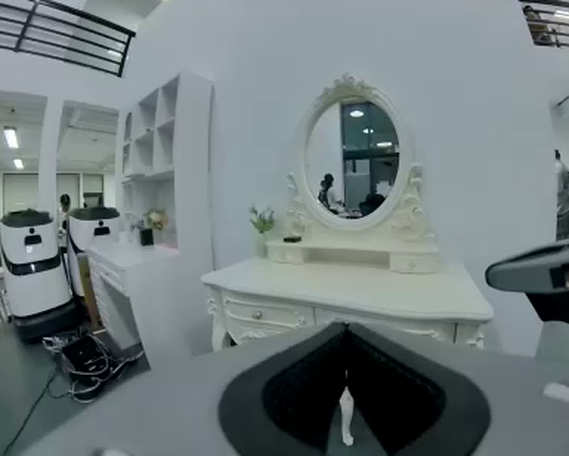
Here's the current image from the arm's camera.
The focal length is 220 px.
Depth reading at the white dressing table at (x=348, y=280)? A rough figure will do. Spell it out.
seventy-seven centimetres

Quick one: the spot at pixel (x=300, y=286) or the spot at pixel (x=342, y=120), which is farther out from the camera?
the spot at pixel (x=342, y=120)

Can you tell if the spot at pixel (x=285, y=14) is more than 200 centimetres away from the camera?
no

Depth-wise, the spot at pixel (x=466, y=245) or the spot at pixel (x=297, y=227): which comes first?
the spot at pixel (x=466, y=245)

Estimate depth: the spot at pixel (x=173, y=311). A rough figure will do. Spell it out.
one hundred forty-one centimetres

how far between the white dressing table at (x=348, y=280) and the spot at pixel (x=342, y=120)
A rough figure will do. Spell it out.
seventy-seven centimetres

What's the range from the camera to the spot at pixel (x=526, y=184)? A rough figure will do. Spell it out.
fifty-five centimetres

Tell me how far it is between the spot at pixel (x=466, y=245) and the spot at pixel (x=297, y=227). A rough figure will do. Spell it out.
eighty centimetres

